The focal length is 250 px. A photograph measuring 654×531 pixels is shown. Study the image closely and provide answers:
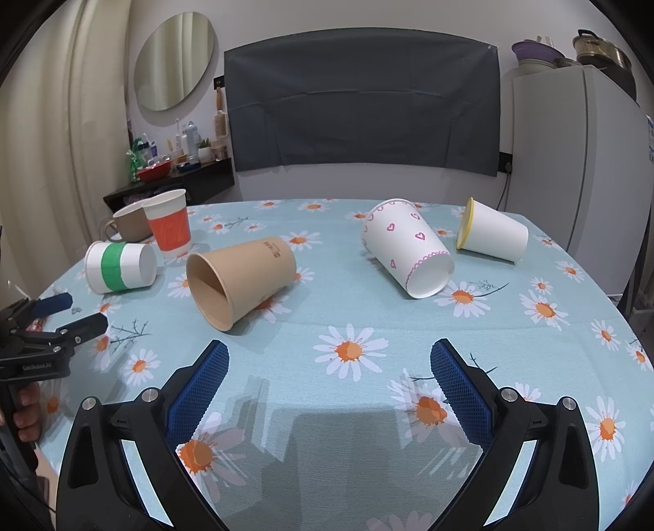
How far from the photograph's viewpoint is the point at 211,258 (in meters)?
0.178

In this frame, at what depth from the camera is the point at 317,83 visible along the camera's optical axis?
78.7 cm

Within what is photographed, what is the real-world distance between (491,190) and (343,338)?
3.487ft

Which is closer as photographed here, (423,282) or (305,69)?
(423,282)

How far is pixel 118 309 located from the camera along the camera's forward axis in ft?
0.753

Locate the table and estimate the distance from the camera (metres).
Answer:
[511, 326], 0.185 metres

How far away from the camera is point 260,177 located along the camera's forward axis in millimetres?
1048

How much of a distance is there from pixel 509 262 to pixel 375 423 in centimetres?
29.0

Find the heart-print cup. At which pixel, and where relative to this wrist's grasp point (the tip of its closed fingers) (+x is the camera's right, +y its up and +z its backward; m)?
(409, 253), offset (0.072, 0.053, -0.084)

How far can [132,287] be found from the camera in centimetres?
25.1

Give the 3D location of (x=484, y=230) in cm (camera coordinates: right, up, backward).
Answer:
(19.6, 5.2, -26.4)

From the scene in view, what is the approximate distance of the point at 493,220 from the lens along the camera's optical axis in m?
0.262

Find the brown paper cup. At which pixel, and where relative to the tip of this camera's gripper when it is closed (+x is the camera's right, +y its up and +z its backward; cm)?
[241,282], offset (-6.6, 2.9, -5.7)

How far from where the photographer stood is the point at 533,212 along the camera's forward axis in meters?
0.655

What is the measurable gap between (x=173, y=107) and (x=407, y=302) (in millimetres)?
1371

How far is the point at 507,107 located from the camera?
2.190 feet

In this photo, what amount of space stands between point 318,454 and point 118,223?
51.8 centimetres

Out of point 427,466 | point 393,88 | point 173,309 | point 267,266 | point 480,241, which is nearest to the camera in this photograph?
point 427,466

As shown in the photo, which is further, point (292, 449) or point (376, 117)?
point (376, 117)

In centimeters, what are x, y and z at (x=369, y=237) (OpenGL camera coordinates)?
(4.6, 3.7, -26.7)
